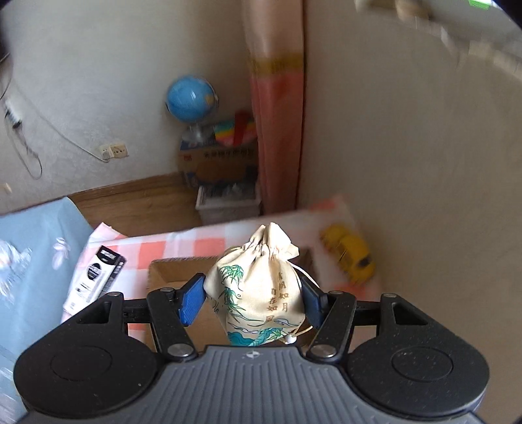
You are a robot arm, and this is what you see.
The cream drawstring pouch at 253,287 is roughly 4.8 cm across.
